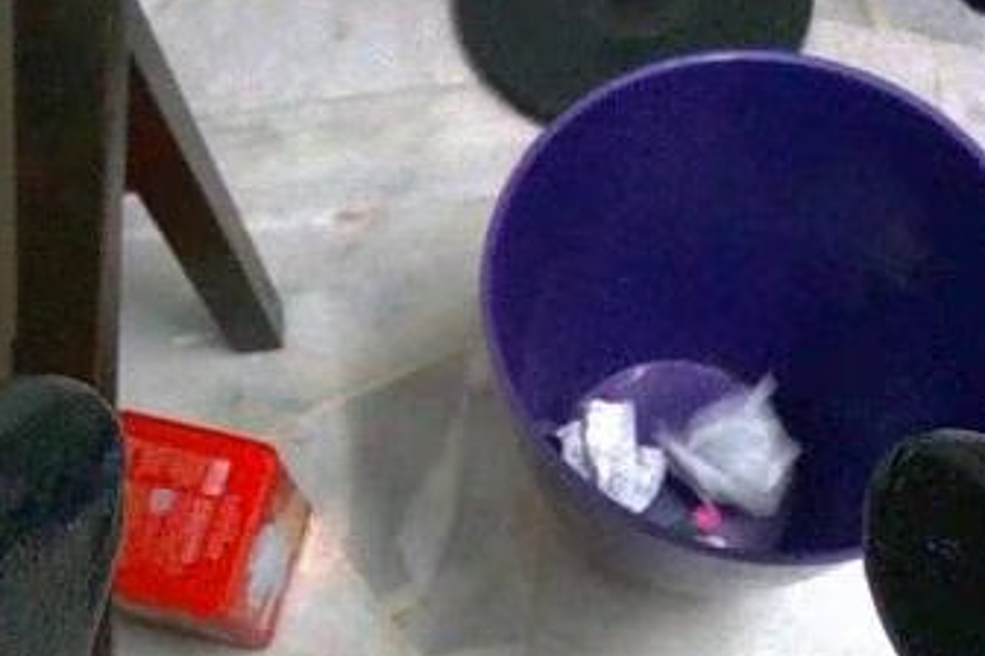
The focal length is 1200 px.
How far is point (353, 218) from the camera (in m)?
0.893
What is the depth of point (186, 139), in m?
0.646
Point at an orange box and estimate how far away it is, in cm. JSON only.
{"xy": [218, 513], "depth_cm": 70.1}
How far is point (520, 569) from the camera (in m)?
0.797
